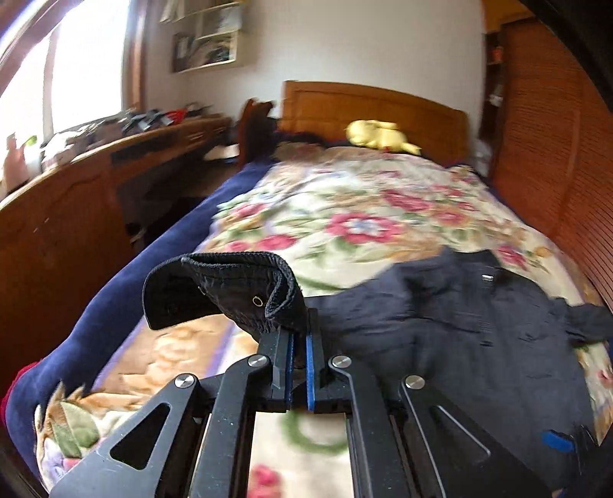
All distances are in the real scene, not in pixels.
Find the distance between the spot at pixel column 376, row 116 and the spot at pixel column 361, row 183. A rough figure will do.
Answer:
About 85 cm.
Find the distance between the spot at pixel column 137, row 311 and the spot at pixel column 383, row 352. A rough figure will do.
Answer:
About 37 cm.
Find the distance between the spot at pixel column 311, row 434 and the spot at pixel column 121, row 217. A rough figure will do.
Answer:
About 100 cm.
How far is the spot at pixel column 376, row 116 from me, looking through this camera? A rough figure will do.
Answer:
Looks like 136 cm.
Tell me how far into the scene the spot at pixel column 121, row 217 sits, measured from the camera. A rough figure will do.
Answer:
Close to 76 cm.
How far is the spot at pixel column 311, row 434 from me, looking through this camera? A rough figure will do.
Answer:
The depth is 20 cm.
